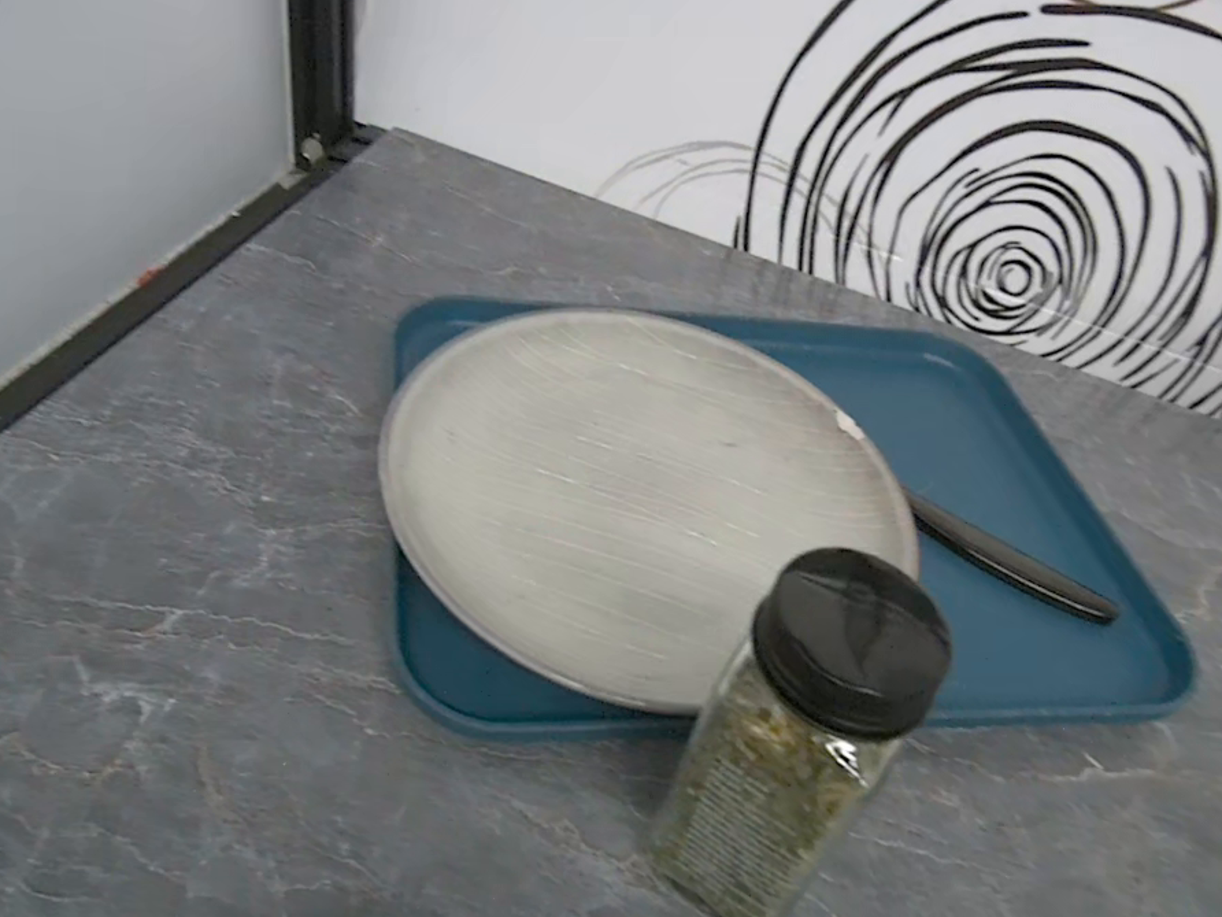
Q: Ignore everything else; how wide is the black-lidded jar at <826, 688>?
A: 1.6 inches
